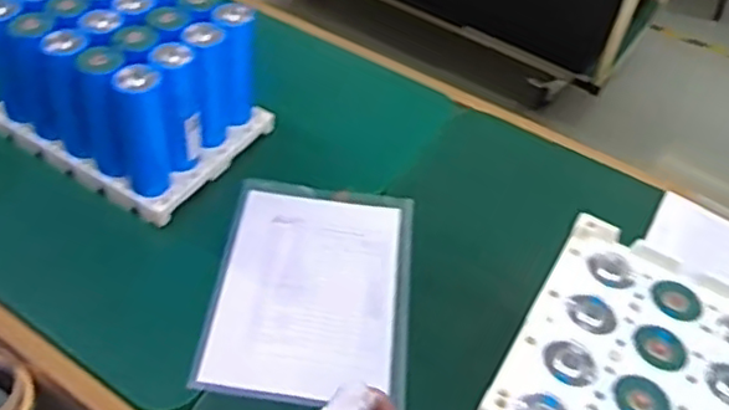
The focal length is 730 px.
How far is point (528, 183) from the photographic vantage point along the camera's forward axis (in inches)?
31.86

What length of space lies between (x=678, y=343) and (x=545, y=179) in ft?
1.194

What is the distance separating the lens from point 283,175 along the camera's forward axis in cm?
75.6

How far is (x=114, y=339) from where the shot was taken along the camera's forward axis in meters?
0.692

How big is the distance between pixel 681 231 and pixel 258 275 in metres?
0.417

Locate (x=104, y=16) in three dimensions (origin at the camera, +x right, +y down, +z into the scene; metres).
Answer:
(-0.240, -0.173, 0.647)

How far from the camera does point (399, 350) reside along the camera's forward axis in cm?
60.5

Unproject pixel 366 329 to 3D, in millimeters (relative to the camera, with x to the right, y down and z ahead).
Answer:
(1, 104, 619)

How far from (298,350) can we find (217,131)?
246mm

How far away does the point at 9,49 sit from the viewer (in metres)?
0.623

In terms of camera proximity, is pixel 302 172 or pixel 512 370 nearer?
pixel 512 370

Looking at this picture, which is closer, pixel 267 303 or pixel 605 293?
pixel 605 293

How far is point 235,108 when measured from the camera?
28.86 inches

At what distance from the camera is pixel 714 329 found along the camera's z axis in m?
0.475

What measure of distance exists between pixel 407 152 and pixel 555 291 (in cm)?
36.1

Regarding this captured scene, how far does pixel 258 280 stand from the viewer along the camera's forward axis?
0.634 meters

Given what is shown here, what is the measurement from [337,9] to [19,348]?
2168 millimetres

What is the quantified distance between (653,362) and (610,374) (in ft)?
0.101

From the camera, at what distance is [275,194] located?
28.08 inches

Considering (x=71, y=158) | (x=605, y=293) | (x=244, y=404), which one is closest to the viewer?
(x=605, y=293)

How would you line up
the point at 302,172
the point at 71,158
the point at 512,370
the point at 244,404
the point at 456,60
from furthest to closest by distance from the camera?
1. the point at 456,60
2. the point at 302,172
3. the point at 71,158
4. the point at 244,404
5. the point at 512,370

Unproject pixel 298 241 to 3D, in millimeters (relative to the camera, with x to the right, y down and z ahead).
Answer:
(-62, 33, 677)

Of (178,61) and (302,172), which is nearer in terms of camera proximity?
(178,61)
